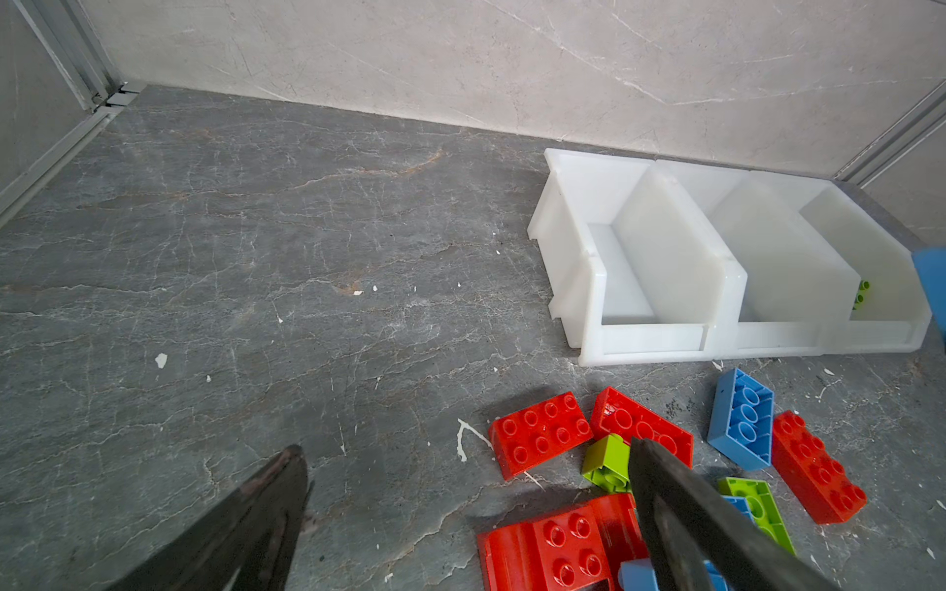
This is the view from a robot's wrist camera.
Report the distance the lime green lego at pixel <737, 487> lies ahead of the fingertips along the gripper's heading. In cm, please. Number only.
8.1

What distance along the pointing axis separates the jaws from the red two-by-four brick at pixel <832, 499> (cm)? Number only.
7.9

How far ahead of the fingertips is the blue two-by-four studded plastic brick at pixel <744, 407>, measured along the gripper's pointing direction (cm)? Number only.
12.5

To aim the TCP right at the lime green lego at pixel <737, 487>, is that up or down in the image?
down

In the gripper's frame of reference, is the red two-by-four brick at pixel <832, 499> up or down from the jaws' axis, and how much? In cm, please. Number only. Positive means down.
14.5

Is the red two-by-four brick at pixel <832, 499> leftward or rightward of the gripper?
right

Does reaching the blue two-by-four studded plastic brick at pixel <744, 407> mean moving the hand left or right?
right

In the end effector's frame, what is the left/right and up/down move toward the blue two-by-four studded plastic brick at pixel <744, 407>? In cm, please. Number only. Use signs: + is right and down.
(21.4, 11.1)

